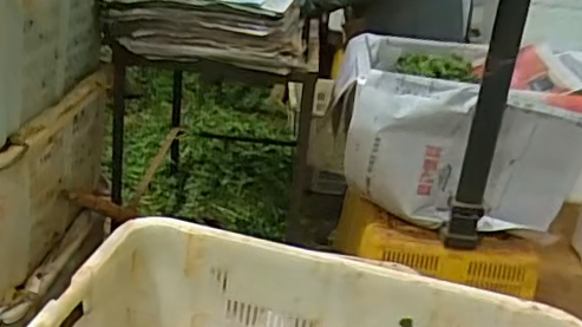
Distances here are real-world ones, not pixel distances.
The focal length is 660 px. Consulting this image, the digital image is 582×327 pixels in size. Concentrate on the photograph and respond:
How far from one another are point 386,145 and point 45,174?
31.03 inches

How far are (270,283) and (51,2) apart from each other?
2.438 feet

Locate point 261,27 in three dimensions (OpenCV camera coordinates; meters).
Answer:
(-0.070, -0.317, 1.544)

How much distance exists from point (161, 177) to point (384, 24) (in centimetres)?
102.2

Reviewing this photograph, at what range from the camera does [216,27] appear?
152.3 cm

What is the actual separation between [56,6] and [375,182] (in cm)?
86.1

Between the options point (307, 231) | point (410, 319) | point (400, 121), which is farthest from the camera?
point (307, 231)

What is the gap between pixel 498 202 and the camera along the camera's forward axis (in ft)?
5.473

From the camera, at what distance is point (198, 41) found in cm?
153.1

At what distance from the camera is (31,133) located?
1.292m

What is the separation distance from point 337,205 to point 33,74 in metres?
1.848

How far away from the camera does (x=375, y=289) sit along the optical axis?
0.988 metres

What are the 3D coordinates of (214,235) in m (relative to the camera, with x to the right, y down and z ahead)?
(-0.117, 0.109, 1.001)

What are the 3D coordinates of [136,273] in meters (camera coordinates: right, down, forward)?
(-0.239, 0.170, 1.008)

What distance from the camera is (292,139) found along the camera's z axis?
8.848 ft

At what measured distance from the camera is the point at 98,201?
1.597 metres

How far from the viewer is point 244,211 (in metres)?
2.372

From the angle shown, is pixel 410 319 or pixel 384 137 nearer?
pixel 410 319

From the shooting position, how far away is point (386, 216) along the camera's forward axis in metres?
1.711

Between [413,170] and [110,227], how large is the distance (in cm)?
77.8

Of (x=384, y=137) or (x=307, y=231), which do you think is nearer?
(x=384, y=137)

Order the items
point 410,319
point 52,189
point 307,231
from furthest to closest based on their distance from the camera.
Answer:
point 307,231, point 52,189, point 410,319

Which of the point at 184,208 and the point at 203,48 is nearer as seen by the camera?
the point at 203,48
